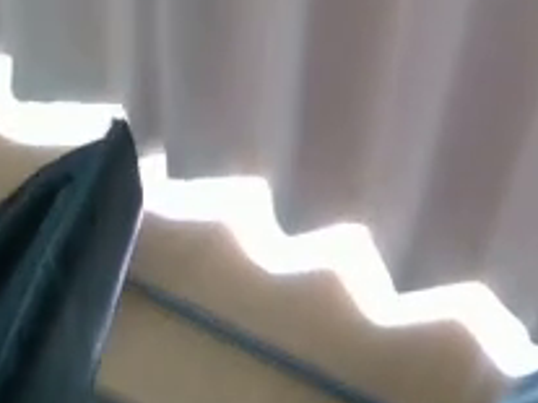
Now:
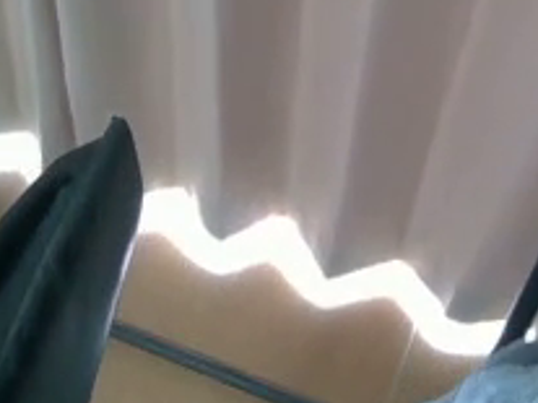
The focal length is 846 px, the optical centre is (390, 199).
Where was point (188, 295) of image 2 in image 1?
[259, 283]
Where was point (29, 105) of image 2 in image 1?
[119, 78]
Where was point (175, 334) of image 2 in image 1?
[243, 321]
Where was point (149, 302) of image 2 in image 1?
[218, 287]
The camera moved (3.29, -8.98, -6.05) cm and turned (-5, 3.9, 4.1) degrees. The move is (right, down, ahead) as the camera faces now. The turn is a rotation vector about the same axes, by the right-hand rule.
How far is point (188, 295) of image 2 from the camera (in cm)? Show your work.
Same point in image 1: (259, 283)
Lens distortion: small
Without the rotation = (259, 283) rotated by (5, -3.9, -4.1) degrees = (204, 221)
Disparity in y = 221 - 295 = -74 px
Pixels from centre = 221 - 199 = 22 px
Depth = (focal length * move down - pixels from centre * move ahead) / disparity = (846 * (-8.98) - 22 * (-6.05)) / (-74) = (-7597.08 - (-133.1)) / (-74) = -7463.98 / (-74) = 100.9 cm
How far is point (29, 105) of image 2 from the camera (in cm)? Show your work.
Same point in image 1: (119, 78)
Lens distortion: small
Without the rotation = (119, 78) rotated by (5, -3.9, -4.1) degrees = (38, 20)
Disparity in y = 20 - 105 = -85 px
Pixels from centre = 20 - 199 = -179 px
Depth = (focal length * move down - pixels from centre * move ahead) / disparity = (846 * (-8.98) - (-179) * (-6.05)) / (-85) = (-7597.08 - 1082.95) / (-85) = -8680.03 / (-85) = 102.1 cm
